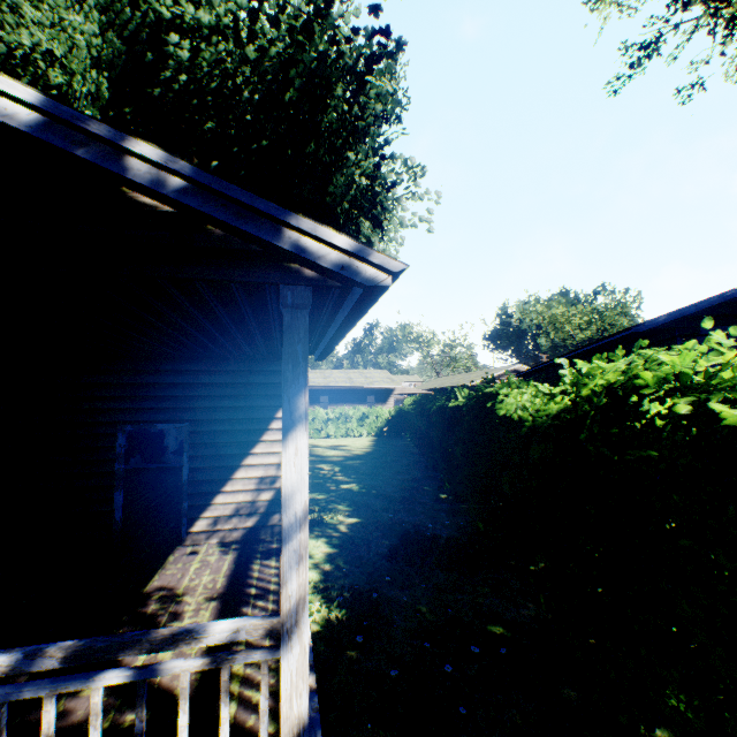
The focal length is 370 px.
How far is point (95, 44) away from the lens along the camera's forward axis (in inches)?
452

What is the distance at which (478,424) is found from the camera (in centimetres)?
674

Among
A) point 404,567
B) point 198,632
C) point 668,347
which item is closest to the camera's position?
point 198,632

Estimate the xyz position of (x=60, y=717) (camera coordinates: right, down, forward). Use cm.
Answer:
(-260, 295, 311)

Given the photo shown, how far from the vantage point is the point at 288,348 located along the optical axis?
2764mm

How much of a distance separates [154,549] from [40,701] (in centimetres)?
358

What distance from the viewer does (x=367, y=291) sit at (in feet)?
8.34

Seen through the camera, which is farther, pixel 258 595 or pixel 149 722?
pixel 258 595

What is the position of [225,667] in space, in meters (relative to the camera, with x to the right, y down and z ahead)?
(-0.99, 2.06, 2.54)

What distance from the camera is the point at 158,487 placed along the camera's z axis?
1181 centimetres

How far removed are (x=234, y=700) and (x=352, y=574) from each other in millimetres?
2797

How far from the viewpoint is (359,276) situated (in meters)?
2.39

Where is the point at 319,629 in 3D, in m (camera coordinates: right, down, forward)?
(-0.59, 3.15, 4.45)

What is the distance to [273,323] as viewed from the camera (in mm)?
4066

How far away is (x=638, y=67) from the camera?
464 inches

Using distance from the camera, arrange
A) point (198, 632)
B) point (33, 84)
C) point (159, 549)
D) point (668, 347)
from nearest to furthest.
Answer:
point (198, 632), point (159, 549), point (668, 347), point (33, 84)

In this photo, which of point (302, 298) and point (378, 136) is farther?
point (378, 136)

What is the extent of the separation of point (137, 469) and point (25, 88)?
54.0ft

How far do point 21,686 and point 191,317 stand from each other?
2.92 meters

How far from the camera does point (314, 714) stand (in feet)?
9.85

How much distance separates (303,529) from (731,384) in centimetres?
281

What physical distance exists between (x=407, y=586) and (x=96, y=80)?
734 inches

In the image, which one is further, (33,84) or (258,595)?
(33,84)
